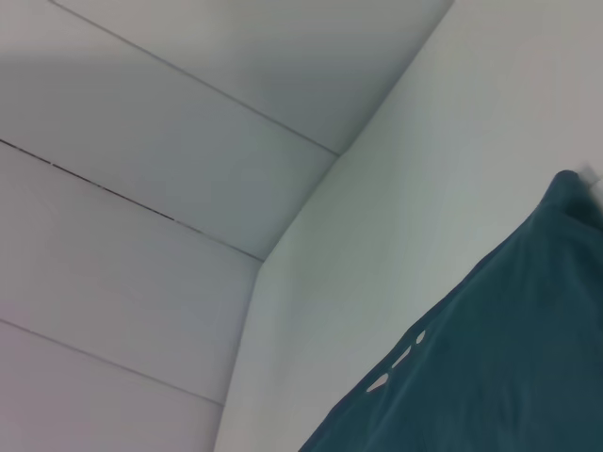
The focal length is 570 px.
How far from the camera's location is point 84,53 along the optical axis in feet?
3.437

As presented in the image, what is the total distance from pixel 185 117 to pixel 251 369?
0.497 m

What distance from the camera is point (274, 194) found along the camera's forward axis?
3.995 ft

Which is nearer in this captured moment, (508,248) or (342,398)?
(508,248)

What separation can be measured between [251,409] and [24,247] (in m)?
0.559

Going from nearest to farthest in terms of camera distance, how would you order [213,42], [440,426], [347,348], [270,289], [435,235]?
1. [440,426]
2. [435,235]
3. [347,348]
4. [213,42]
5. [270,289]

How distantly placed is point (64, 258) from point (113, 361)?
0.238 m

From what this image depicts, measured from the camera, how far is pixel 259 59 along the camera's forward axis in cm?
100.4

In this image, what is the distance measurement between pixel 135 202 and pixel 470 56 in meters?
0.827

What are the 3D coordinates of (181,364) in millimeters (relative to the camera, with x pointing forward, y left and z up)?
(1120, 247, -267)

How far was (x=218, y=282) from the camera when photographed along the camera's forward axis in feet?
4.177

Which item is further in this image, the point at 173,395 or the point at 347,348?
the point at 173,395

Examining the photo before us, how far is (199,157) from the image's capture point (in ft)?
3.861

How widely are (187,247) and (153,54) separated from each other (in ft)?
1.450

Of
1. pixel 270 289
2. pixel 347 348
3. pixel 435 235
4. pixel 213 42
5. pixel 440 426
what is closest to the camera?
pixel 440 426

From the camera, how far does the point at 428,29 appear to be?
3.031 ft

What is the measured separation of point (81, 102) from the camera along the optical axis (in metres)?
1.120

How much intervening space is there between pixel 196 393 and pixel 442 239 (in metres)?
0.695

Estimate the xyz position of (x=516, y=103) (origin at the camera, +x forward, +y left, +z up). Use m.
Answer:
(0.568, -0.206, 0.124)

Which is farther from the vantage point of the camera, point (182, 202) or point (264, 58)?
point (182, 202)

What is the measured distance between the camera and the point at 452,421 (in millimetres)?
431

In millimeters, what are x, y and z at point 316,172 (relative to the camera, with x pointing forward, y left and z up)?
(1159, -17, 113)

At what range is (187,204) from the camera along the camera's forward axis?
1.273 metres
